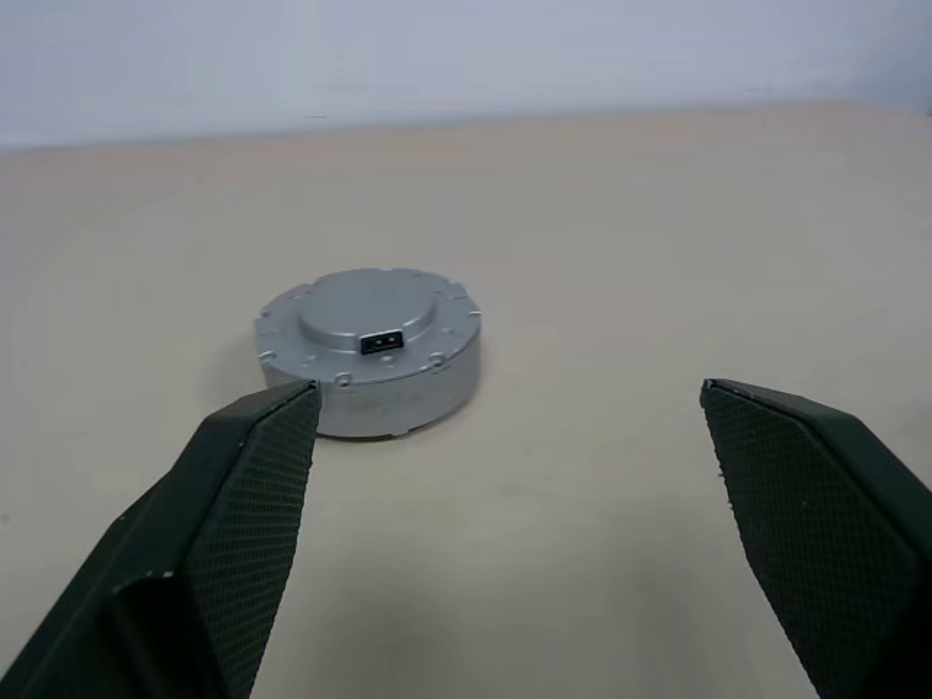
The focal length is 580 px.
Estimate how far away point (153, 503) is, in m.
0.06
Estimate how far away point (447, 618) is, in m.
0.13
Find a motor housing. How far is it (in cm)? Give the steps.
Pixel: (366, 354)
Edge pixels: (259, 357), (479, 349)
Apparent span = √((479 − 259)² + (357 − 349)²) = 220 px
Real span ≈ 8.1 cm
Depth = focal length × real span / apparent span = 580 × 8.1 / 220 = 21.4 cm
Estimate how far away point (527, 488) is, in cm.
18.2
